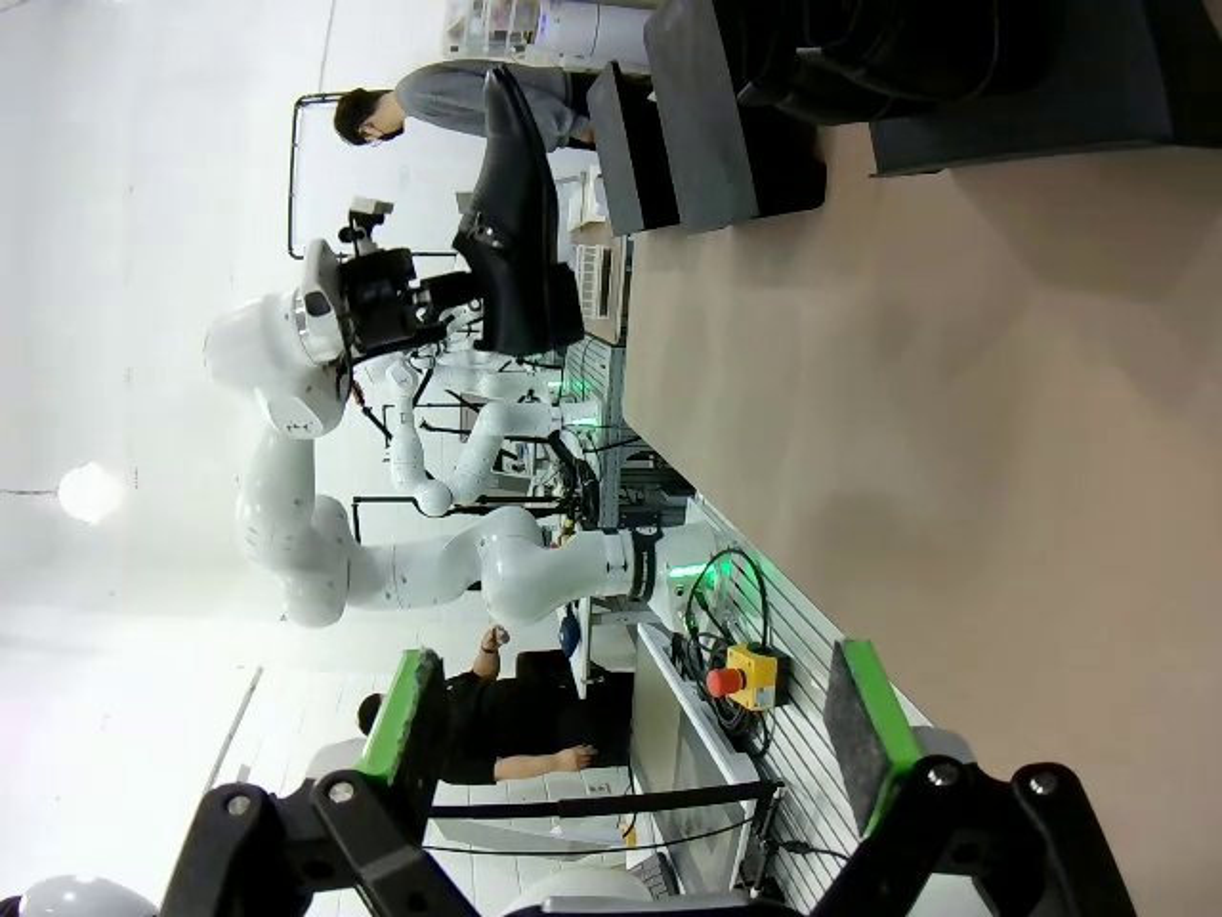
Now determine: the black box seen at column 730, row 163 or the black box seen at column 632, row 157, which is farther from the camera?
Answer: the black box seen at column 632, row 157
